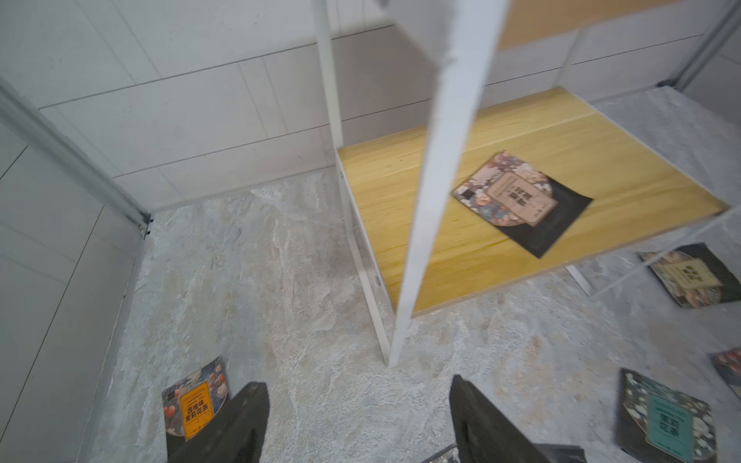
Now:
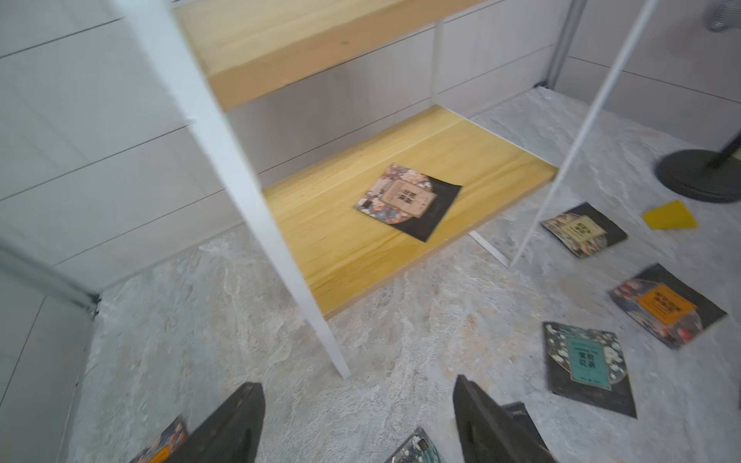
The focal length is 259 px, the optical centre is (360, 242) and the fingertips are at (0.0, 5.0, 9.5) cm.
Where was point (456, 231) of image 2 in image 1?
[580, 254]
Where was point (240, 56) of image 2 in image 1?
out of view
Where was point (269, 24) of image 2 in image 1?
out of view
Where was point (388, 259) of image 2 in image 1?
[489, 268]
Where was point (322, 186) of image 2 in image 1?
[413, 160]
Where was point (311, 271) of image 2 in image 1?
[397, 258]
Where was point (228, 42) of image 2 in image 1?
out of view
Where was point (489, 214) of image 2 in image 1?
[625, 242]
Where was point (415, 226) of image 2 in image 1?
[527, 236]
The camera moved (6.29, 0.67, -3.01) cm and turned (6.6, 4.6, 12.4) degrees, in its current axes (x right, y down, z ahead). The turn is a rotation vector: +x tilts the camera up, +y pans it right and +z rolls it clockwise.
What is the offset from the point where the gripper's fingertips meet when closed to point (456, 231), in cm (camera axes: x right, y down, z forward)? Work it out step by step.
Match in image 1: (580, 254)
Lens distortion: small
Without the rotation = (580, 254) rotated by (-6.6, -4.6, -12.4) degrees = (548, 239)
Parallax in x = 548 - 456 = 92 px
Pixels from centre = 548 - 360 = 188 px
Depth = (focal length × move right - pixels from centre × move ahead) / parallax = (259 × 6.29 - 188 × (-3.01)) / 92 = (1629.11 - (-565.88)) / 92 = 2194.99 / 92 = 23.9 cm
Right of the camera = (x - centre x) × depth / focal length = (456 - 360) × 23.9 / 259 = 8.9 cm
Down from the camera = (y - centre y) × depth / focal length = (231 - 242) × 23.9 / 259 = -1.0 cm
From the fingertips = (right, down, depth) - fingertips = (8.9, -1.0, 23.9) - (0.0, 5.0, 9.5) = (8.9, -6.0, 14.4) cm
Between the fingers? no
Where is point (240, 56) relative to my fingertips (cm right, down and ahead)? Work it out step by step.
Match in image 1: out of view, so can't triangulate
Estimated depth ≈ 9.2 cm
Right of the camera ≈ -4.3 cm
Down from the camera ≈ -6.2 cm
From the fingertips = (right, down, depth) - fingertips = (-4.3, -6.2, 9.2) - (0.0, 5.0, 9.5) = (-4.3, -11.2, -0.3) cm
Between the fingers? no
